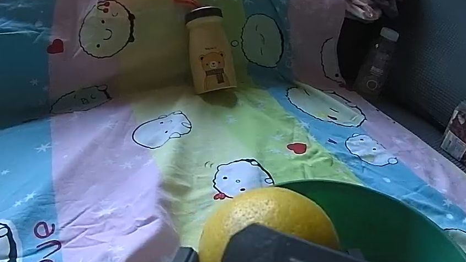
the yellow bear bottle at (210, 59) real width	7 centimeters.
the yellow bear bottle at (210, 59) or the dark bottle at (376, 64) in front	The yellow bear bottle.
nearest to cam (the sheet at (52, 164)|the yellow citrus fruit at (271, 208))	The yellow citrus fruit.
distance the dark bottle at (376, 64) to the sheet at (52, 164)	63 centimeters.
